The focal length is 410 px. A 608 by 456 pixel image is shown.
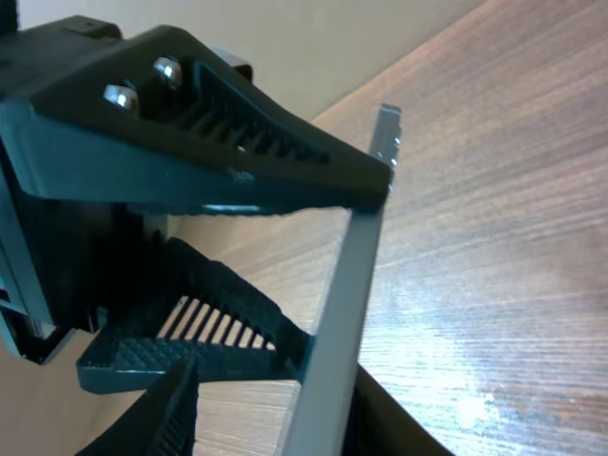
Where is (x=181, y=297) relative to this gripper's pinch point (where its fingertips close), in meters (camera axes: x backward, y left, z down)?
(-0.061, 0.038, -0.008)

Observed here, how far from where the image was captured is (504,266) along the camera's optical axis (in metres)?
0.267

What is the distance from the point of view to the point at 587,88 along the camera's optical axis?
285mm

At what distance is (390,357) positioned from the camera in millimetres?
297

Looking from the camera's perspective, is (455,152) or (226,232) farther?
(226,232)

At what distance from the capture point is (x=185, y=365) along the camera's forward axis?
84mm

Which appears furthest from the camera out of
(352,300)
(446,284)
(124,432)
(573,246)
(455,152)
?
(455,152)

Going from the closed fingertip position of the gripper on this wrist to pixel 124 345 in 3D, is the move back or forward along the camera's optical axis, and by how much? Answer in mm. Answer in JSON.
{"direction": "forward", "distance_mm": 35}

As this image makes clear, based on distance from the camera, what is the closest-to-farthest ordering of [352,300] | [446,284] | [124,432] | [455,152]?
[124,432] < [352,300] < [446,284] < [455,152]

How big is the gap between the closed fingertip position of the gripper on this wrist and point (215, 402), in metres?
0.388

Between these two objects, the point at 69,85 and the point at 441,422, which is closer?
the point at 69,85

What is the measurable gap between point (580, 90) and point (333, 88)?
0.324 meters

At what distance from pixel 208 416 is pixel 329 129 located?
0.383 m

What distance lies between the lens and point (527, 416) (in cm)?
21.6

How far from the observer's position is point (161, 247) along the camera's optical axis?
165mm

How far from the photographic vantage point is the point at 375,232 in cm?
9.4

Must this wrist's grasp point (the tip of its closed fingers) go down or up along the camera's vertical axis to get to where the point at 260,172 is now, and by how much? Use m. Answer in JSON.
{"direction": "up", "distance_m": 0.046}

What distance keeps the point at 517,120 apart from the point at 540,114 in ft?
0.052

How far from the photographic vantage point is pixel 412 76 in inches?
18.09

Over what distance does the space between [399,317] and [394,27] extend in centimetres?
33.3

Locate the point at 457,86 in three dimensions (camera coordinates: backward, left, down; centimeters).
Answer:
(-39.1, -14.1, -13.1)

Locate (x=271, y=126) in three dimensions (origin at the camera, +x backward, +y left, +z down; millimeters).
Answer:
(-103, 8, -26)

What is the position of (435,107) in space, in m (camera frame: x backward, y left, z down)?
(-0.403, -0.124, -0.116)

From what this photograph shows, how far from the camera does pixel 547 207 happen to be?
0.869ft

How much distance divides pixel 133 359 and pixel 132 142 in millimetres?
79

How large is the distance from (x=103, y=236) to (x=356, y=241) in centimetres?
8.3

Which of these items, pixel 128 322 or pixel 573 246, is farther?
pixel 573 246
